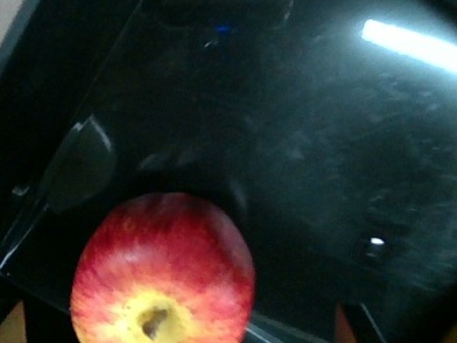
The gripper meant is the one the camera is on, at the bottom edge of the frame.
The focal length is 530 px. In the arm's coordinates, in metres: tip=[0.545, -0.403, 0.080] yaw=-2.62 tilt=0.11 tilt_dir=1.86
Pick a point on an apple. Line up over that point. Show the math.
Apple: at (163, 291)
Spot straight below the gripper: (184, 299)
Gap right in the picture ≈ -0.007 m
Gap up in the picture ≈ 0.003 m
Picture right, in the arm's axes = (cos(yaw), sin(yaw)) = (cos(-2.62), sin(-2.62)) = (-0.867, -0.498)
Picture up, in the arm's axes = (-sin(yaw), cos(yaw)) = (0.498, -0.867)
Move = gap right × picture right + gap up × picture up = -0.007 × (-0.867, -0.498) + 0.003 × (0.498, -0.867) = (0.008, 0.001) m
Goal = tip + move = (0.545, -0.403) + (0.008, 0.001) = (0.553, -0.402) m
Length of the move = √(0.008² + 0.001²) = 0.008 m
Lined up before the move (within 0.02 m)? 0.008 < 0.02, so yes
